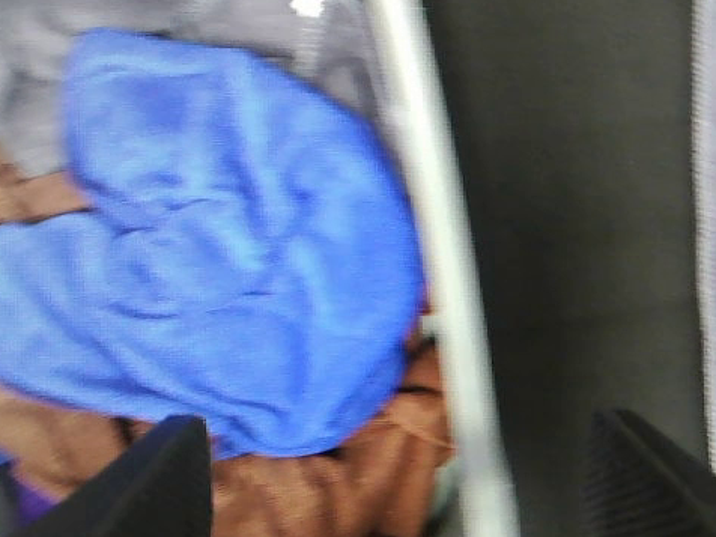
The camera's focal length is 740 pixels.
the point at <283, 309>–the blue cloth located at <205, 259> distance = 4 centimeters
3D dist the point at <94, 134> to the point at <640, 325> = 28 centimeters
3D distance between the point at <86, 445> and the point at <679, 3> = 36 centimeters
